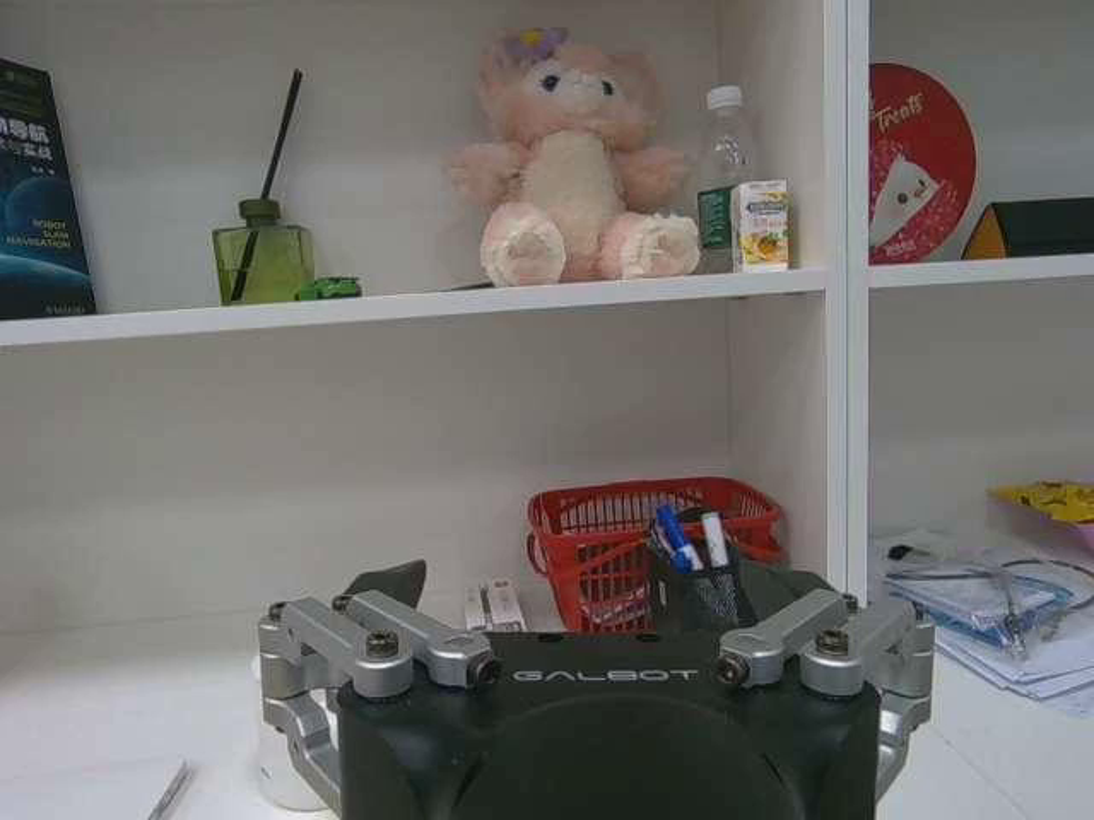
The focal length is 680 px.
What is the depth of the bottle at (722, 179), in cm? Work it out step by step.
Actual span ≈ 5.2 cm
Endpoints: (698, 179), (752, 179)
Apparent span = 752 − 698 = 54 px
Distance = focal length × actual span ÷ apparent span = 680 × 5.2 ÷ 54 = 65.5 cm
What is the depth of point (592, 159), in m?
0.654
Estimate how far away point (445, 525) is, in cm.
80.3
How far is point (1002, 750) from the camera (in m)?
0.469
